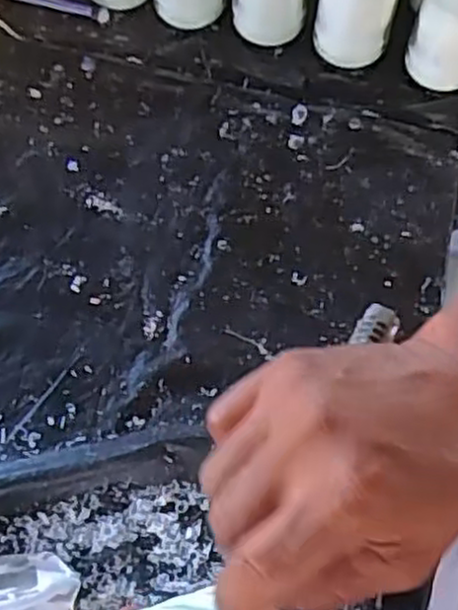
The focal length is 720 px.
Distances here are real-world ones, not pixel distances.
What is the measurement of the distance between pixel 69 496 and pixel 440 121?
0.452m

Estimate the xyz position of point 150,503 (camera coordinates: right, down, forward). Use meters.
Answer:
(-0.060, 0.152, 0.536)

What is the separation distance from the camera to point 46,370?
1.914 ft

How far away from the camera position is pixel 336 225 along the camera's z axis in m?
0.630

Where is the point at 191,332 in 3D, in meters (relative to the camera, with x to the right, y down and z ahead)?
(-0.030, 0.024, 0.591)

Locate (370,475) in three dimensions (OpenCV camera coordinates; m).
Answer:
(0.043, 0.052, 0.213)

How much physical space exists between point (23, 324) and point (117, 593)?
23.2 centimetres

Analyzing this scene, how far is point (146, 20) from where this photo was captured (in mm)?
713

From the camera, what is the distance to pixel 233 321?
0.596m

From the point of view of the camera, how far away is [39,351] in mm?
590

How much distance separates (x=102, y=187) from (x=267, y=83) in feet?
0.572

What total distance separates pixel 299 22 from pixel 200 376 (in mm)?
327

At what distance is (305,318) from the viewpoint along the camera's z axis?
0.598m

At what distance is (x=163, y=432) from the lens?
1.812 ft

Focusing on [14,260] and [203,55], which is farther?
[203,55]

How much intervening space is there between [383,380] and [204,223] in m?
0.404

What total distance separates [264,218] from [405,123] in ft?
0.498

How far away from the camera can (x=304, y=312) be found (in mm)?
600

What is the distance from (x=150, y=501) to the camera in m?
0.536
